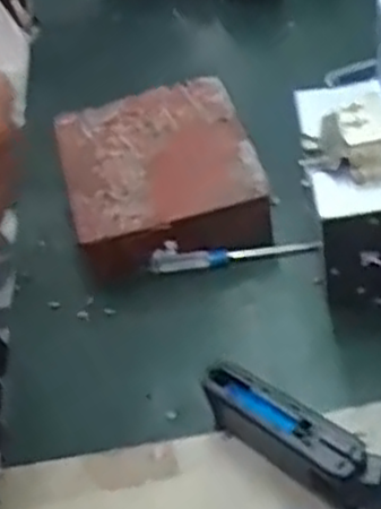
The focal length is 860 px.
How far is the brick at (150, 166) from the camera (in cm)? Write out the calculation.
Edges: (68, 206), (261, 163)
Physical size ≈ 14.3 cm
Size in pixels = √((261 − 68)² + (206 − 163)²) = 198 px
Depth = focal length × physical size / size in pixels = 860 × 14.3 / 198 = 62.1 cm
